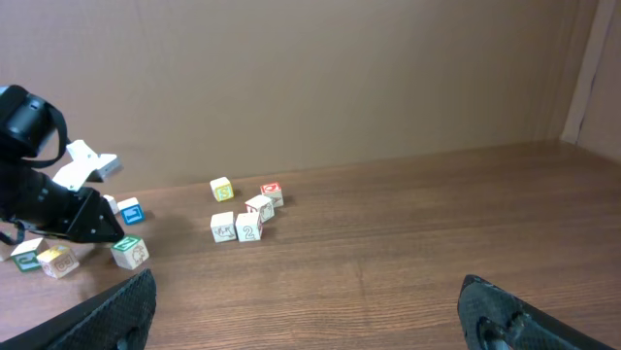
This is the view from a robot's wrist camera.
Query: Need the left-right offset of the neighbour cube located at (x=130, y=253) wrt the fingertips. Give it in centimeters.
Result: 23.2 cm to the left
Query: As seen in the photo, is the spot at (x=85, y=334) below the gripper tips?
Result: yes
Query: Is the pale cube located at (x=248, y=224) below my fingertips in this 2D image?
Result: no
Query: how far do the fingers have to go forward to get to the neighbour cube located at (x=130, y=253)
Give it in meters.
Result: 0.254 m
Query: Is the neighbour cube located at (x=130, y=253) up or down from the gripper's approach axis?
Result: down
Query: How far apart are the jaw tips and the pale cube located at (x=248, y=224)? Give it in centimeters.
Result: 34.9 cm
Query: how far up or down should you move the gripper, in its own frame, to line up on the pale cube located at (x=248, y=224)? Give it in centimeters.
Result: 17.0 cm down
